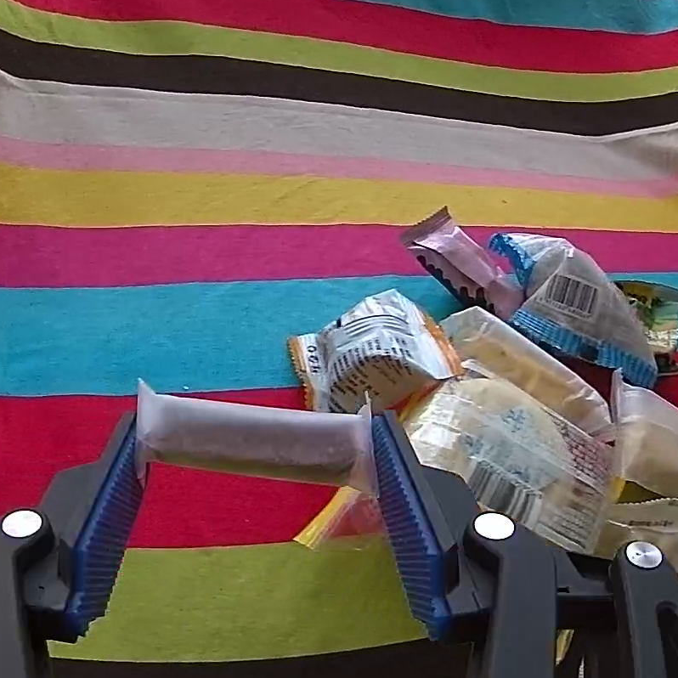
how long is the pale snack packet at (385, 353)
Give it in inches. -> Approximately 2.3 inches.
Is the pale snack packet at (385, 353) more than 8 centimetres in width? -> No.
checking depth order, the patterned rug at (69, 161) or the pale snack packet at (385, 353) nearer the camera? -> The pale snack packet is the nearer one.
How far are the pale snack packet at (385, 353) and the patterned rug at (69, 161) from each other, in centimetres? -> Straight line: 23.5 centimetres.
